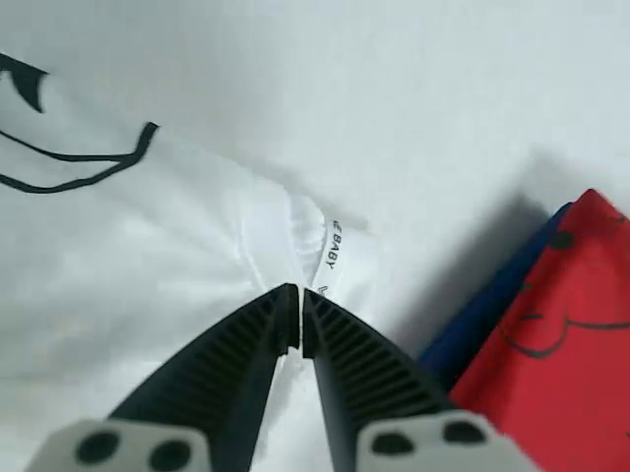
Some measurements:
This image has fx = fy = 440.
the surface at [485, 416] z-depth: 6.3 in
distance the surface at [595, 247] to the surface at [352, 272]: 3.6 in
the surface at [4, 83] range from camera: 6.5 in
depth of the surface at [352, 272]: 7.6 in
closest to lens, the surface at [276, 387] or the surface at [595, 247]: the surface at [595, 247]
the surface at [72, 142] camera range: 6.8 in
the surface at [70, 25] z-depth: 6.4 in
